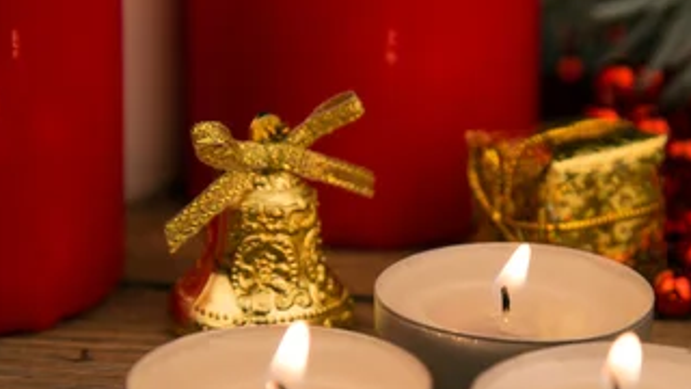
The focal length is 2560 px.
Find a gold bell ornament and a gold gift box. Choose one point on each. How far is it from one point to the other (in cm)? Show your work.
Gold bell ornament: at (264, 225), depth ≈ 37.2 cm
Gold gift box: at (575, 189), depth ≈ 39.4 cm
Offset across the image ≈ 4.6 cm
Depth offset = 39.4 − 37.2 = 2.2 cm
Total distance = √(offset across the image² + depth offset²) = √(4.6² + 2.2²) = 5.1 cm
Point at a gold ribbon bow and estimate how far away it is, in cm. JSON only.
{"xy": [268, 165], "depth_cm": 37.2}
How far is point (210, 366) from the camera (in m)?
0.343
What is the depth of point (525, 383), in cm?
33.7
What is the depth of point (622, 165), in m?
0.397
